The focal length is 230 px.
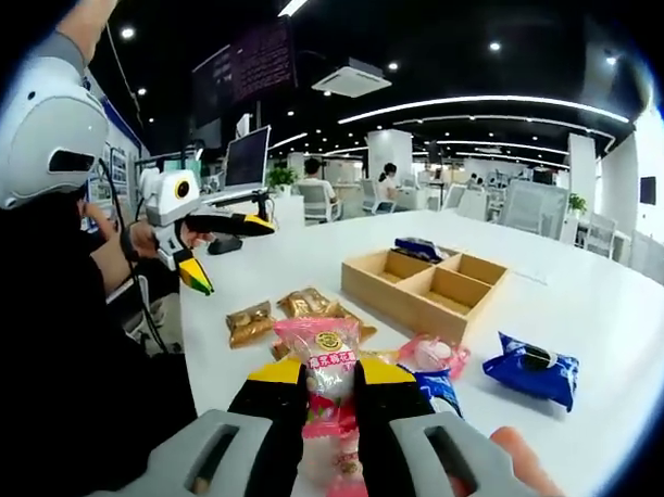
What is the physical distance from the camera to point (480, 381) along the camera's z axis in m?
0.156

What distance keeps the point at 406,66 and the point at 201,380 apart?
3.881 metres

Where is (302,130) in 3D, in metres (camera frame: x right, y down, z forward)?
(-0.736, -2.982, 5.210)

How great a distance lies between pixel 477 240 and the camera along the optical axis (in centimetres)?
61.1

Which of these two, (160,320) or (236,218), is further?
(160,320)

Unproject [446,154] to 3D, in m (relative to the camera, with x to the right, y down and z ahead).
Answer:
(2.843, -2.371, 4.877)

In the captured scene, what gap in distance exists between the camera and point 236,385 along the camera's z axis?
0.560ft

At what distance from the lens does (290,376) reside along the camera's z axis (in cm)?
8.3

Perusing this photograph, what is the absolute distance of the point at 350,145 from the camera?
211.49 inches

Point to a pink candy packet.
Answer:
[327, 366]

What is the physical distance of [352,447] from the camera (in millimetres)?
102

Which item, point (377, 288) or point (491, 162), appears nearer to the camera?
point (377, 288)

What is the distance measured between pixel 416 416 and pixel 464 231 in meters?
0.796

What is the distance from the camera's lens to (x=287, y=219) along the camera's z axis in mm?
2128

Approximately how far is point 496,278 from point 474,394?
9.32 inches

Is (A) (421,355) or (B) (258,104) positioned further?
(B) (258,104)

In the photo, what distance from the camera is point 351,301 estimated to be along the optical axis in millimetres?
321

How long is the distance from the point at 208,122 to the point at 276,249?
0.795 metres
